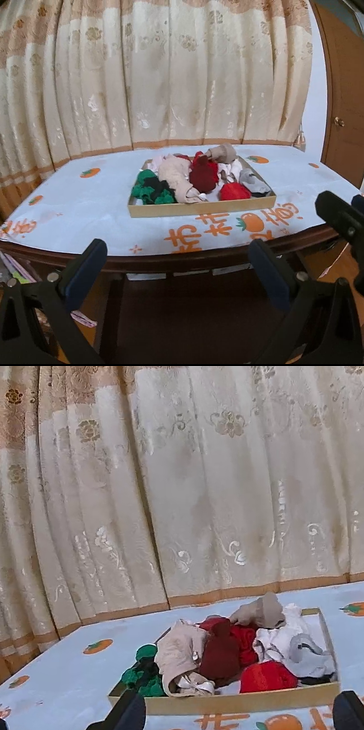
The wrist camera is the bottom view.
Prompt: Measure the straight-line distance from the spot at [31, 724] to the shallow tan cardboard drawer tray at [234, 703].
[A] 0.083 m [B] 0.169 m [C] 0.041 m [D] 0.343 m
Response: [D] 0.343 m

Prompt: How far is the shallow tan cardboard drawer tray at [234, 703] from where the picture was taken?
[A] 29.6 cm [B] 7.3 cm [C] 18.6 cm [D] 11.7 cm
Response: [A] 29.6 cm

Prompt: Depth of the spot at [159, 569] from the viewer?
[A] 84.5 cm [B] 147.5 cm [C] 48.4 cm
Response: [A] 84.5 cm

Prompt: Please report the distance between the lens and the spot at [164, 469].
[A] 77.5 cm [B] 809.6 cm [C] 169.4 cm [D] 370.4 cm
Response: [A] 77.5 cm

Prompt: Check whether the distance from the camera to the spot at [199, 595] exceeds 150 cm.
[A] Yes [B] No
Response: [B] No

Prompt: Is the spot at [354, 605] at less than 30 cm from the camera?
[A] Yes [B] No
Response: [B] No

